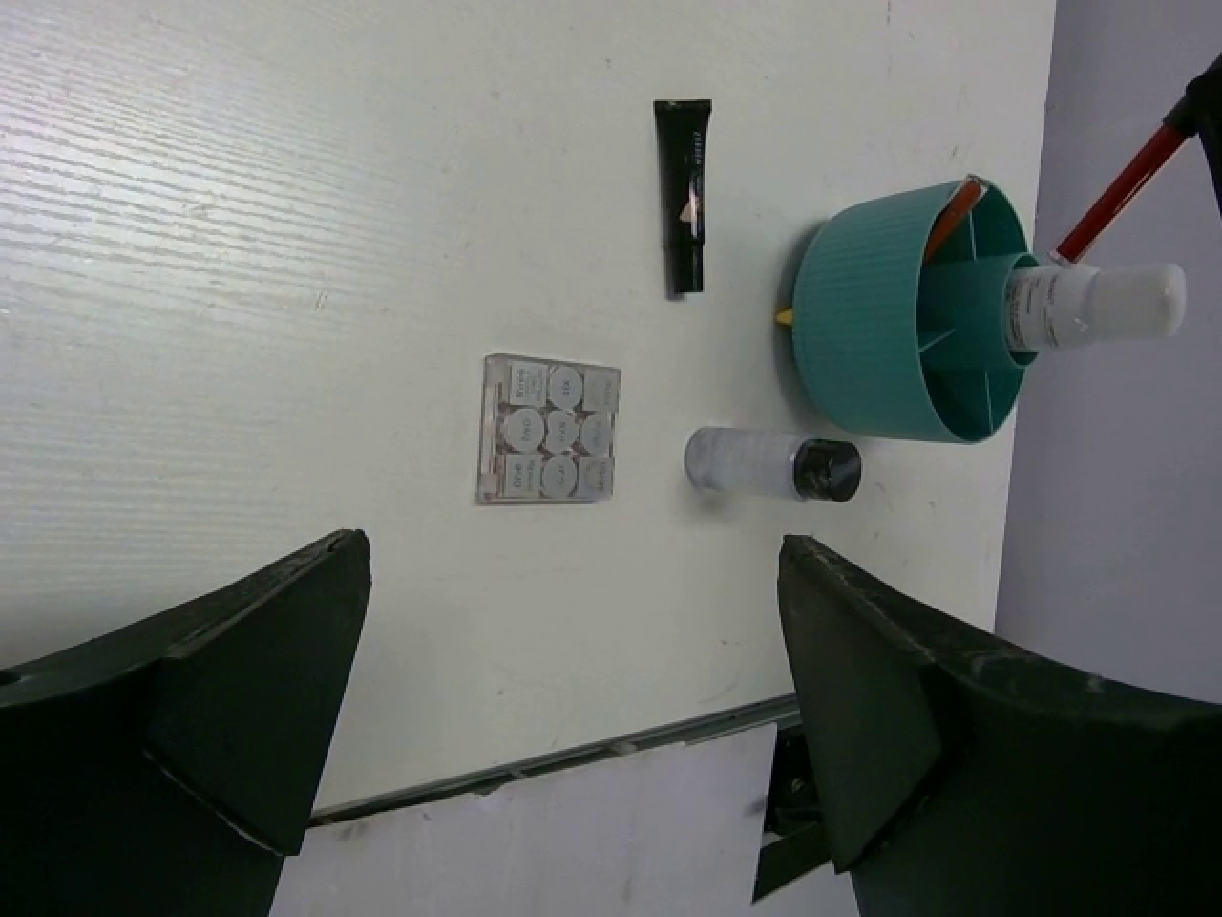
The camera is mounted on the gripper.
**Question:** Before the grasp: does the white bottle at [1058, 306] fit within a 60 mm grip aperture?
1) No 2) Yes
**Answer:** 2

